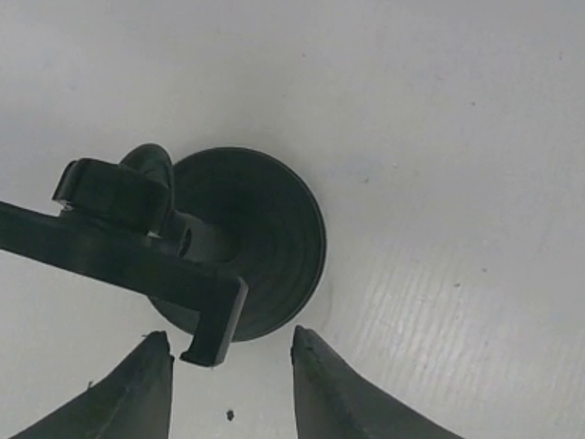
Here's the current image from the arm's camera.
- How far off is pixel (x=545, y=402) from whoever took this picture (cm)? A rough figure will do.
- 33 cm
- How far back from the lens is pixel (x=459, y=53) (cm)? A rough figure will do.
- 35 cm
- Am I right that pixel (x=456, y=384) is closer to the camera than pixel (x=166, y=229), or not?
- nope
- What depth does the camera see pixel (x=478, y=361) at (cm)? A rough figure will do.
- 33 cm
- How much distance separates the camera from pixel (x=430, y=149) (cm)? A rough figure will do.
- 34 cm
